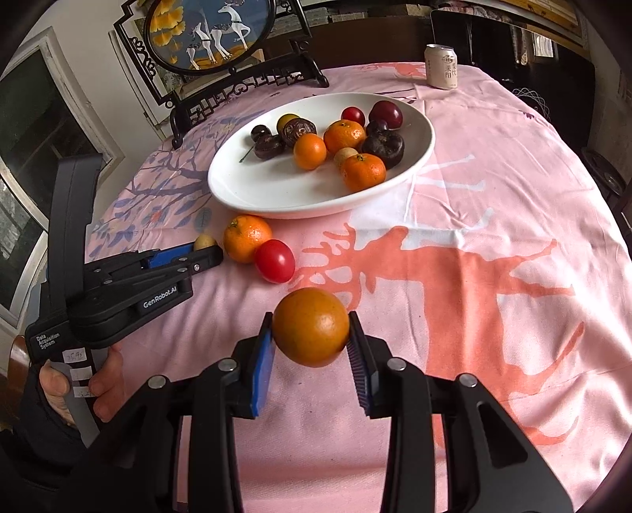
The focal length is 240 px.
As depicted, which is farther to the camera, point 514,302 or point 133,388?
point 133,388

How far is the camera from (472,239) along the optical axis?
0.519ft

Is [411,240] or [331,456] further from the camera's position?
[411,240]

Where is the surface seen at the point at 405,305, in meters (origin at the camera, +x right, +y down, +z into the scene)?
(0.061, 0.031, 0.150)

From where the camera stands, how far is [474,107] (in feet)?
0.845

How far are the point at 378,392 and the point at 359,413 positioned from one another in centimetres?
6.9

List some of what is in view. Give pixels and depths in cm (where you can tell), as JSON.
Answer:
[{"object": "plate", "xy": [276, 189], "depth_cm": 24.3}, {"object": "tan fruit", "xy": [204, 242], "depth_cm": 20.5}, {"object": "orange fruit", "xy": [310, 332], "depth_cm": 9.9}, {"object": "deer picture stand", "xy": [209, 31]}]

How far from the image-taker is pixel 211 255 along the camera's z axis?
193 millimetres

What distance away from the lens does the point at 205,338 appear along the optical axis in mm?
174

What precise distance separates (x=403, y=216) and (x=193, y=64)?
576mm

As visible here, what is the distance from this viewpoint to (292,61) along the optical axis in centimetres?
43.5

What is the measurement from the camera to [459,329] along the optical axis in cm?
12.8

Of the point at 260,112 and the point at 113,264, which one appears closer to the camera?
the point at 113,264

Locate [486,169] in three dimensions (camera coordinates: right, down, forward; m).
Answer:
(0.179, -0.092, 0.192)

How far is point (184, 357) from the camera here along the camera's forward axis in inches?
6.58

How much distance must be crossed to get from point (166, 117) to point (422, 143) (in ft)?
5.347

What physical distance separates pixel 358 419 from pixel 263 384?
7.6 cm

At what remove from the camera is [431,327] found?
0.444ft
